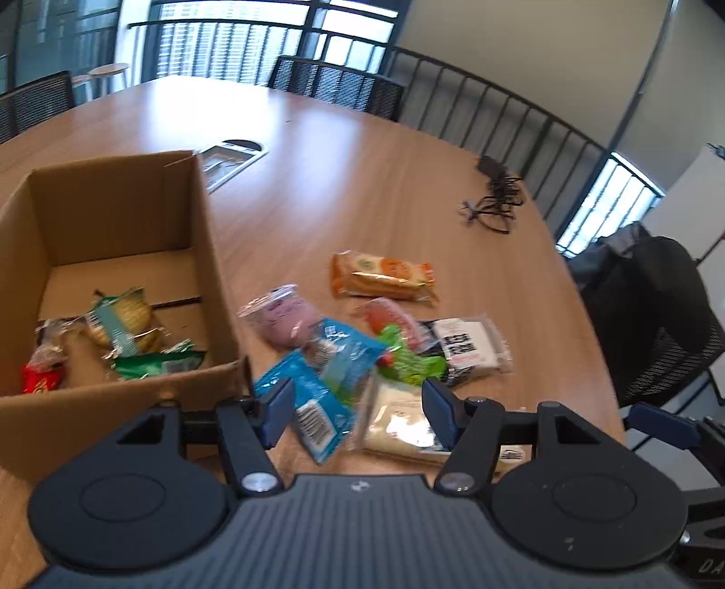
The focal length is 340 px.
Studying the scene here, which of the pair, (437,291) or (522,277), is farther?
(522,277)

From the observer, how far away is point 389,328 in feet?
0.849

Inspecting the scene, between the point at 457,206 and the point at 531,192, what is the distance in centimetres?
137.7

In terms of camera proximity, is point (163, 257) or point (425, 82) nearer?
point (163, 257)

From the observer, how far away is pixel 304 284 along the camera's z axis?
305 mm

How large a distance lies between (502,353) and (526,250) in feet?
0.984

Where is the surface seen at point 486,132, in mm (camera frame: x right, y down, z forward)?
(647, -861, 1464)

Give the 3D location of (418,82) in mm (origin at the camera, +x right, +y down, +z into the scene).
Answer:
(295, -1094, 1398)

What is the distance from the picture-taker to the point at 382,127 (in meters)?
0.767

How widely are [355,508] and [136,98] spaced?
95.8 centimetres

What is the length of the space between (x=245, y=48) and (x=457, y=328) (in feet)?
6.455

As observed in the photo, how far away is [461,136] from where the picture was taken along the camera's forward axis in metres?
1.516

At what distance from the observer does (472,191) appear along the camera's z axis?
2.034ft

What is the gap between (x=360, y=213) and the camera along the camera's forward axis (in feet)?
1.387

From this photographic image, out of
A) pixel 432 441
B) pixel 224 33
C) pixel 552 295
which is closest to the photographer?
pixel 432 441

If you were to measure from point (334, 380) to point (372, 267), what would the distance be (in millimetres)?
125

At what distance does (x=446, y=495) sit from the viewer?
5.7cm

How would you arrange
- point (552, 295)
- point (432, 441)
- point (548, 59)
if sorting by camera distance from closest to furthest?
point (432, 441) → point (552, 295) → point (548, 59)

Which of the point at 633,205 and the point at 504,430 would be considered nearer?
the point at 504,430

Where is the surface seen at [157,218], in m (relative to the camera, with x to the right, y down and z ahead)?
(-0.171, -0.072, 0.245)

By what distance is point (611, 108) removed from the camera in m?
1.193

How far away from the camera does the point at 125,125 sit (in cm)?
46.9

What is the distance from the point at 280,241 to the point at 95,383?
22.7 cm
